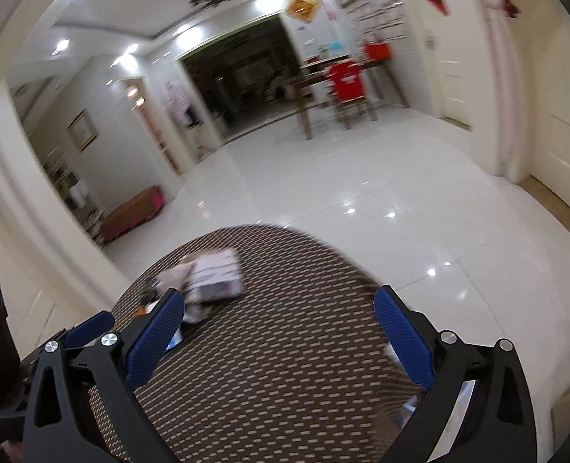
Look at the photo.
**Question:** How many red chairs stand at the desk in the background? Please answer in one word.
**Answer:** One

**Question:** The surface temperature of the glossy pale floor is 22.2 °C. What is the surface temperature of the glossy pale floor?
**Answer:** 22.2 °C

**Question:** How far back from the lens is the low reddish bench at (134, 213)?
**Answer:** It's 301 centimeters away.

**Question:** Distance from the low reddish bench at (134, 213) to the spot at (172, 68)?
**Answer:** It comes to 303 centimeters.

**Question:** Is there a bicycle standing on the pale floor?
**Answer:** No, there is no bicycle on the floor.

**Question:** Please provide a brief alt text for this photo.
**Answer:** Gripper above a patterned tabletop in a bright room

